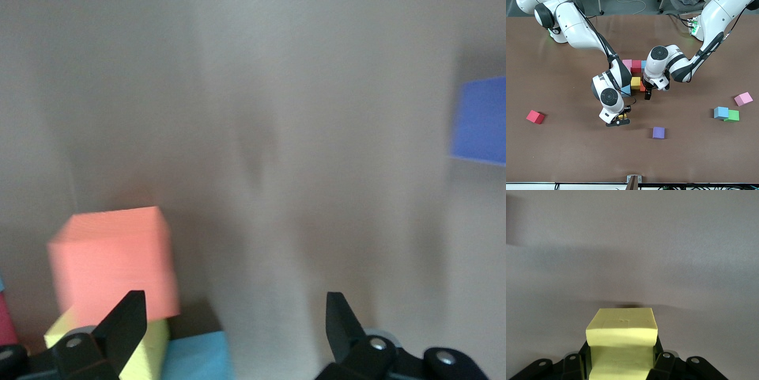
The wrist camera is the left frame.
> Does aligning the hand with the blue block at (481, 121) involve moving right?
yep
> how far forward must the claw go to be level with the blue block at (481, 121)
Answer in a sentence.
The approach depth from the fingertips to the blue block at (481, 121) is about 7.6 cm.
